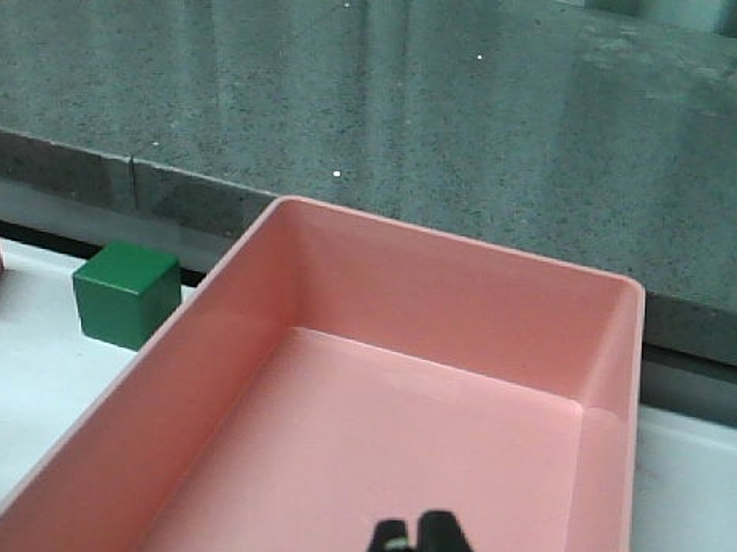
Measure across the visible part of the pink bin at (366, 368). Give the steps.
Actual size ≈ 25.2 cm
Opposite edges: (36, 468), (629, 502)
Size in the image = √((629 − 36)² + (502 − 468)²) = 594 px
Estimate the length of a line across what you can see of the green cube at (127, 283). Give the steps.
Actual size ≈ 6.8 cm
Opposite edges: (112, 344), (137, 247)
Size in the image = √((137 − 112)² + (344 − 247)²) = 100 px
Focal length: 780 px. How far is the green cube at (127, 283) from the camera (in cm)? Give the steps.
Distance from the camera = focal length × actual size ÷ size in the image = 780 × 6.8 ÷ 100 = 53.0 cm
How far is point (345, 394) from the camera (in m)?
0.512
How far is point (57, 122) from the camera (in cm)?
55.4
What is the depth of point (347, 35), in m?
0.787
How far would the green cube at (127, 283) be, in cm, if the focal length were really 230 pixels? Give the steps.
Distance from the camera = focal length × actual size ÷ size in the image = 230 × 6.8 ÷ 100 = 15.6 cm
